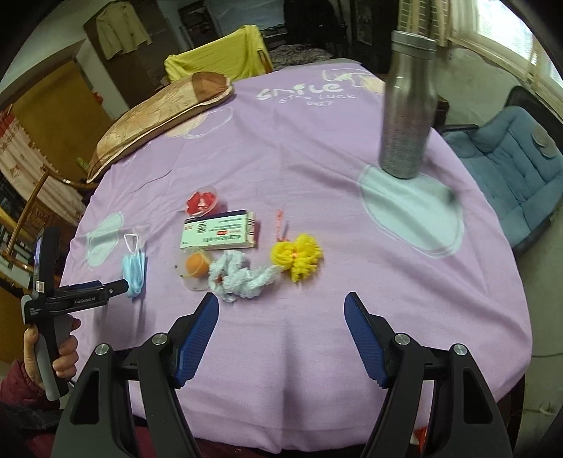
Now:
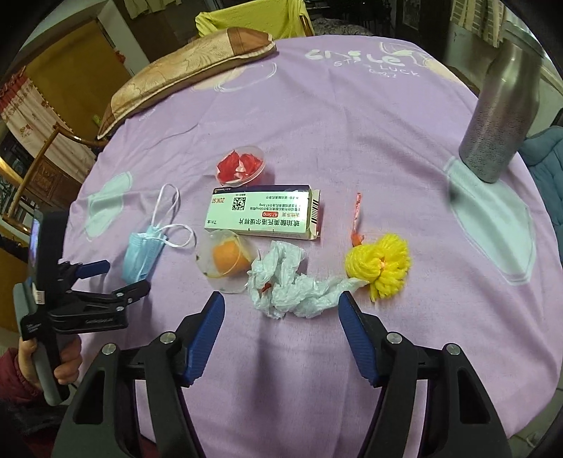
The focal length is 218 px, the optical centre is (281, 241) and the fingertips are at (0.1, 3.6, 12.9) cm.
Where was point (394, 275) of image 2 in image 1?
[302, 260]
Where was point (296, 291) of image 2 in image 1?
[235, 277]
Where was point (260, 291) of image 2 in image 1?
[216, 282]
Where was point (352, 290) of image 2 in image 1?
[274, 274]
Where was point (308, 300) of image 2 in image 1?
[245, 284]
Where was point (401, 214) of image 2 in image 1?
[319, 219]
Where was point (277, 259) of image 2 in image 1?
[225, 260]
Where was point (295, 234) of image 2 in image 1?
[239, 244]
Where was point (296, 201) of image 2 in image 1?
[238, 221]
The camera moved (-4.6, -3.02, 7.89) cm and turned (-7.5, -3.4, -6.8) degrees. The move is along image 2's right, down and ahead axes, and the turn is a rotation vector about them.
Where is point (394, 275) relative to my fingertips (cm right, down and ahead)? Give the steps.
In image 1: (302, 260)
Lens distortion: too large to triangulate
Estimated depth ≈ 14.1 cm
Right of the camera ≈ 8.1 cm
Down from the camera ≈ 2.5 cm
Offset = (right, down, depth) - fingertips = (8.1, 2.5, 14.1) - (0.1, 3.6, 12.9) = (8.0, -1.1, 1.2) cm
Between the fingers? no
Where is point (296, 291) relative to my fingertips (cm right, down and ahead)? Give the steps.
In image 1: (235, 277)
Lens distortion: small
Corrected for the turn = (235, 277) rotated by (7.5, 3.4, 6.8) degrees = (247, 243)
Disparity in x = 247 - 296 = -49 px
Pixels from centre = 247 - 281 = -34 px
Depth = (focal length · move right - pixels from centre · move ahead) / disparity = (218 · (-4.6) - (-34) · 7.89) / (-49) = (-1002.8 - (-268.26)) / (-49) = -734.54 / (-49) = 15.0 cm
Right of the camera = (x - centre x) · depth / focal length = (296 - 281) · 15.0 / 218 = 1.0 cm
Down from the camera = (y - centre y) · depth / focal length = (291 - 241) · 15.0 / 218 = 3.4 cm
Offset = (right, down, depth) - fingertips = (1.0, 3.4, 15.0) - (0.1, 3.6, 12.9) = (0.9, -0.2, 2.1) cm
Between the fingers? no
